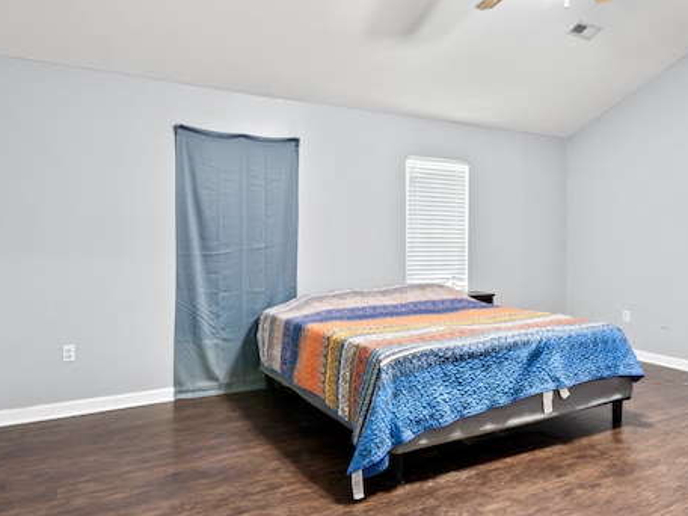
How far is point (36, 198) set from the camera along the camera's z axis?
12.1 feet

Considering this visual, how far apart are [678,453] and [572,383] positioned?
26.3 inches

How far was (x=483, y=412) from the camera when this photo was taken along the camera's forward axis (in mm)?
2868

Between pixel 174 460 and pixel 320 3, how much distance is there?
2995mm

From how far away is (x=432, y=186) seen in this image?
17.1 ft

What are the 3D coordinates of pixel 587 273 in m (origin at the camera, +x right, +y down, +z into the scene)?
(2.76, 0.18, 5.85)

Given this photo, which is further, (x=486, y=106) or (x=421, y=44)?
(x=486, y=106)

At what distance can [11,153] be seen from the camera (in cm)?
361

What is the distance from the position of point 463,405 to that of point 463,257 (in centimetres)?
281

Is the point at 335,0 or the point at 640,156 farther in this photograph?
the point at 640,156

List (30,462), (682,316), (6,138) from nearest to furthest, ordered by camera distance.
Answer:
(30,462) → (6,138) → (682,316)

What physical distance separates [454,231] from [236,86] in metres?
2.54

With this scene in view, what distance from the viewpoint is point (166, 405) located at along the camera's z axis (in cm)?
403

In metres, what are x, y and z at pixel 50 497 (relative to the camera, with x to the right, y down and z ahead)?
(-1.39, 1.14, 2.64)

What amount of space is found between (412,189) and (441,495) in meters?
3.11

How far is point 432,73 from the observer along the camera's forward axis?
444 centimetres

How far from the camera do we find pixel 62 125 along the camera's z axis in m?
3.76

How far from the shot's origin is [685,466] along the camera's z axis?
279 cm

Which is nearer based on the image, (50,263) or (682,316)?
(50,263)

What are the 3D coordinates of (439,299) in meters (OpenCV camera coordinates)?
(0.83, 0.36, 4.55)

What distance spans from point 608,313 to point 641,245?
85cm

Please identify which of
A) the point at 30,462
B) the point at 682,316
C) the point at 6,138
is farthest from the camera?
the point at 682,316

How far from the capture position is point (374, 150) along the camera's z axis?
193 inches
